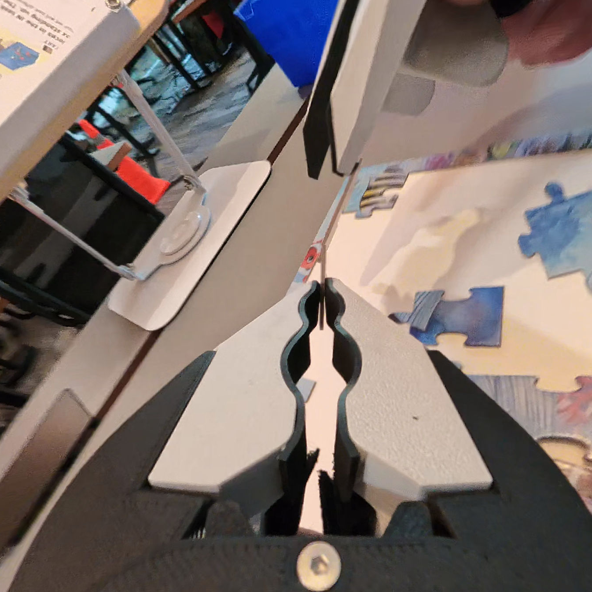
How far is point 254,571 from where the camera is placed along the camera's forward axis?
0.047m

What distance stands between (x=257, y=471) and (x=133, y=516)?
0.021 metres

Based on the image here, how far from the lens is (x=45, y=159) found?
3.726ft

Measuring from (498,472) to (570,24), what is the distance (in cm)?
18.4

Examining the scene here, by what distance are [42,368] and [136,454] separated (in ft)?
10.282

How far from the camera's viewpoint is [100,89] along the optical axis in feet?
1.069

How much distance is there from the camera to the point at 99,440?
1.020 ft

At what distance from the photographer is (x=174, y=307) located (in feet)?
1.172

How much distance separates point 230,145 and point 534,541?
54.8cm

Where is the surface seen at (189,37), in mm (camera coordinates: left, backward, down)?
(1011, -3761, -2504)

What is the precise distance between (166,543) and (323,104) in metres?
0.183

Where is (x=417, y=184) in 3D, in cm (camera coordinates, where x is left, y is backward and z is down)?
(-9.0, -25.8, -8.0)

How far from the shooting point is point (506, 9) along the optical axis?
0.433 feet

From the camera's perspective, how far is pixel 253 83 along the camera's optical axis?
3034 millimetres

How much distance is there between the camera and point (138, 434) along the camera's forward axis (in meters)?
0.073

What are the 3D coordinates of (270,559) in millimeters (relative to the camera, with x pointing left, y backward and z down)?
(3, -48, 37)

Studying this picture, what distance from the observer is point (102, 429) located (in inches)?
12.49
